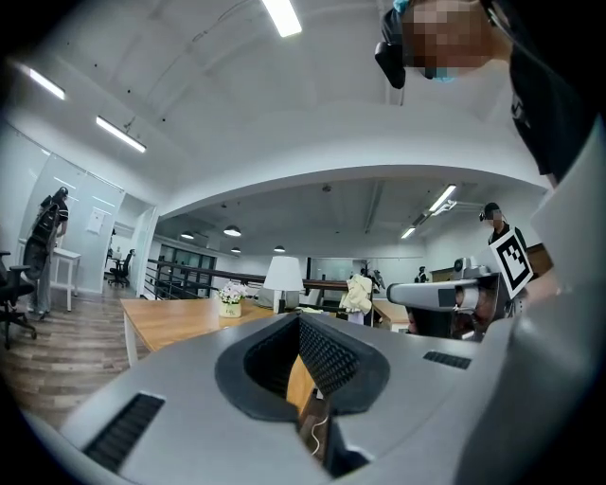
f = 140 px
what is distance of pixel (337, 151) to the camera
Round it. approximately 149 cm
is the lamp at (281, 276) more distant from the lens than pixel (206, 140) no
